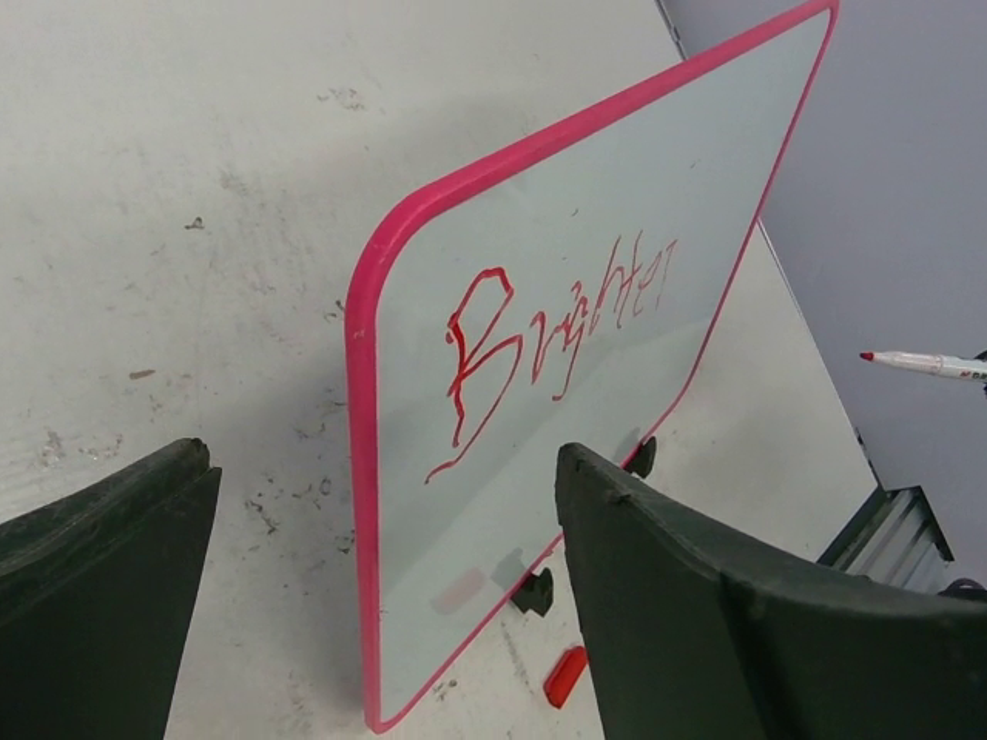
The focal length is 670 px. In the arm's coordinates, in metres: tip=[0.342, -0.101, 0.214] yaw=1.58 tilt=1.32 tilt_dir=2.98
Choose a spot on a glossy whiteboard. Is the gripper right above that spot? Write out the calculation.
Glossy whiteboard: at (545, 273)
Spot straight below the gripper: (150, 548)
Offset right in the image ≈ 0.064 m
Offset up in the image ≈ 0.070 m
Image right, in the arm's axes = (cos(yaw), sin(yaw)) = (cos(1.58), sin(1.58)) = (-0.009, 1.000)
Image up, in the arm's axes = (-sin(yaw), cos(yaw)) = (-1.000, -0.009)
Move = offset right × image right + offset up × image up = 0.064 × (-0.009, 1.000) + 0.070 × (-1.000, -0.009) = (-0.071, 0.063) m
Target = tip + move = (0.342, -0.101) + (-0.071, 0.063) = (0.271, -0.038) m
Distance to move = √((-0.071)² + 0.063²) = 0.095 m
Lined up (within 0.02 m)? 0.095 ≥ 0.02, so no
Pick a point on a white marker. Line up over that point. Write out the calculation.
White marker: at (981, 370)
Spot straight below the gripper: (150, 548)
Offset right in the image ≈ 0.294 m
Offset up in the image ≈ 0.076 m
Image right, in the arm's axes = (cos(yaw), sin(yaw)) = (cos(1.58), sin(1.58)) = (-0.009, 1.000)
Image up, in the arm's axes = (-sin(yaw), cos(yaw)) = (-1.000, -0.009)
Move = offset right × image right + offset up × image up = 0.294 × (-0.009, 1.000) + 0.076 × (-1.000, -0.009) = (-0.079, 0.293) m
Target = tip + move = (0.342, -0.101) + (-0.079, 0.293) = (0.263, 0.192) m
Distance to move = √((-0.079)² + 0.293²) = 0.303 m
Already lined up (within 0.02 m)? 0.303 ≥ 0.02, so no
